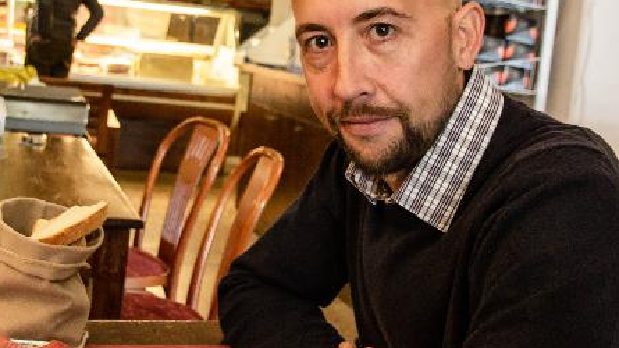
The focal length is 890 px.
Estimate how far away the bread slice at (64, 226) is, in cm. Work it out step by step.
Opposite edges: (30, 237), (107, 209)
Physical span ≈ 11.2 cm
Span in the image = √((107 - 30)² + (237 - 209)²) = 82 px
Distance from the camera = focal length · physical span / span in the image = 890 · 11.2 / 82 = 121.6 cm
